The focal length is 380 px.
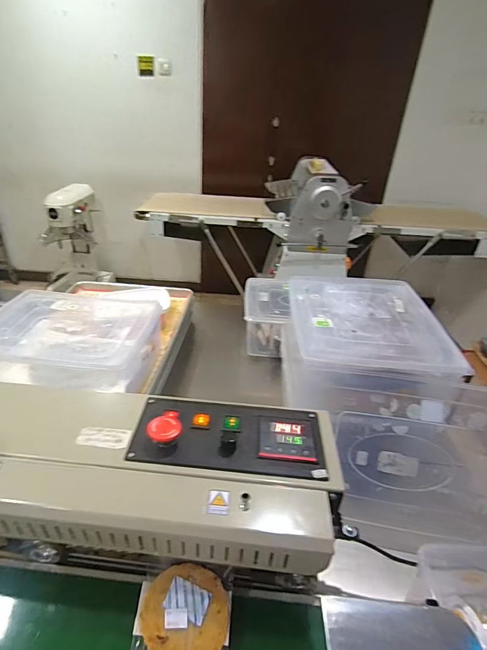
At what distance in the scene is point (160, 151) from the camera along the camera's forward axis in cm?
267.7

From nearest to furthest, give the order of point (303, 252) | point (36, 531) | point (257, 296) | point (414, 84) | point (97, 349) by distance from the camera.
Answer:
point (36, 531)
point (97, 349)
point (257, 296)
point (303, 252)
point (414, 84)

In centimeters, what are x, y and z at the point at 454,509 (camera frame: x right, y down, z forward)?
(34.9, 31.0, 64.9)

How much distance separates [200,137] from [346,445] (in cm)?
243.7

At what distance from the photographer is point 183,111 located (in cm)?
255.1

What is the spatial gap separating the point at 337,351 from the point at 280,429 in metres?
0.27

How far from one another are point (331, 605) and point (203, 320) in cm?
98.3

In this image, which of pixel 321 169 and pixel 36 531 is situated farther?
pixel 321 169

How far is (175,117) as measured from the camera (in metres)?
2.58

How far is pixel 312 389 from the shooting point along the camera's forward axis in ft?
2.21

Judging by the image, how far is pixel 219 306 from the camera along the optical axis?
1.45m

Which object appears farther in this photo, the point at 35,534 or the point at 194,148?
the point at 194,148

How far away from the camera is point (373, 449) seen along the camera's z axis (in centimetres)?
65.3

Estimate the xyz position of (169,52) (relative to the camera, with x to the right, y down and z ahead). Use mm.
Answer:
(-455, -1637, 2406)

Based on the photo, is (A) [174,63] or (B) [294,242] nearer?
(B) [294,242]

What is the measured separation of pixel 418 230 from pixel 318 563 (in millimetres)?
1990

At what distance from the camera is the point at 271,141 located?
2639mm

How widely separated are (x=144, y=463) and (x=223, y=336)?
2.706ft

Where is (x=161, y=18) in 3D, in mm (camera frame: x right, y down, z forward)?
(-488, -1789, 2345)

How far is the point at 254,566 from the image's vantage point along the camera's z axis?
0.38m

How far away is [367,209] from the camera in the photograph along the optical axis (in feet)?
6.78

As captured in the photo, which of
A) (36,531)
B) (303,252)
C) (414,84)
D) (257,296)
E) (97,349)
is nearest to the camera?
(36,531)

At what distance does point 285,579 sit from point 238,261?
96.26 inches
